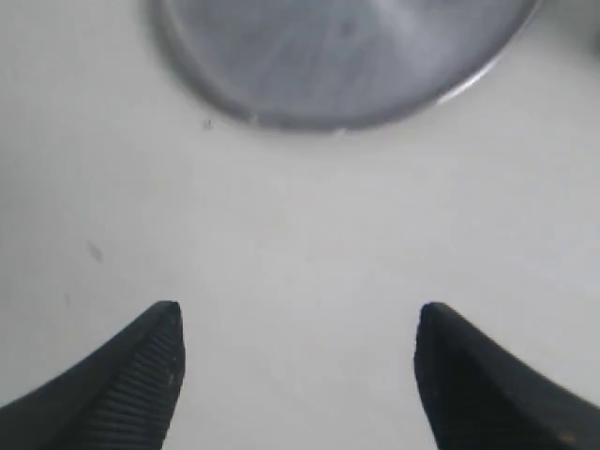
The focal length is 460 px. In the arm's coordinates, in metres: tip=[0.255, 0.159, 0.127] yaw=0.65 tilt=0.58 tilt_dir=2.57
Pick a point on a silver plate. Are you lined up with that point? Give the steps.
Silver plate: pixel (317, 65)
Going straight down, the gripper lands at: (353, 315)
Gap right in the picture ≈ -0.023 m
Gap up in the picture ≈ 0.160 m
Picture right, in the arm's axes = (cos(yaw), sin(yaw)) = (cos(0.65), sin(0.65)) = (0.796, 0.605)
Picture up, in the arm's axes = (-sin(yaw), cos(yaw)) = (-0.605, 0.796)
Move = gap right × picture right + gap up × picture up = -0.023 × (0.796, 0.605) + 0.160 × (-0.605, 0.796) = (-0.115, 0.113) m
New position = tip + move = (0.255, 0.159) + (-0.115, 0.113) = (0.140, 0.272) m
Length of the move = √((-0.115)² + 0.113²) = 0.161 m
Lined up (within 0.02 m)? 0.161 ≥ 0.02, so no
